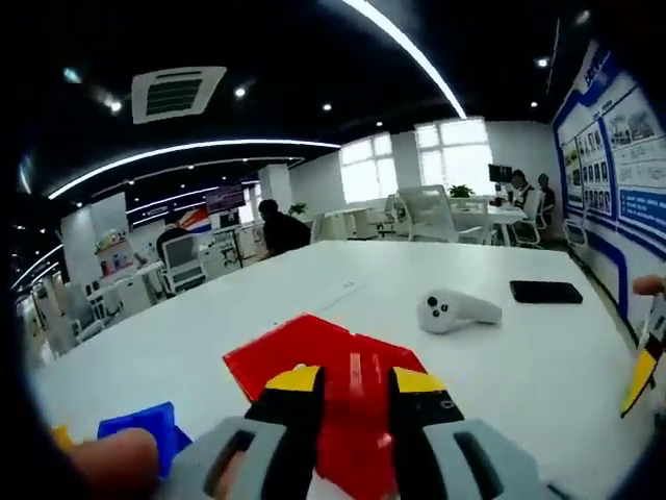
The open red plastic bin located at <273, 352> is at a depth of 0.18 metres.
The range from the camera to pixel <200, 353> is 0.30 metres.
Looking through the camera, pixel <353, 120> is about 3.62 metres away.
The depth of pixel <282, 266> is 0.80 metres.
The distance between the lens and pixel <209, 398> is 0.21 metres.
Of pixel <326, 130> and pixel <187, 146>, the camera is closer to pixel <187, 146>.
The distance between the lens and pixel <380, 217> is 4.32 metres.
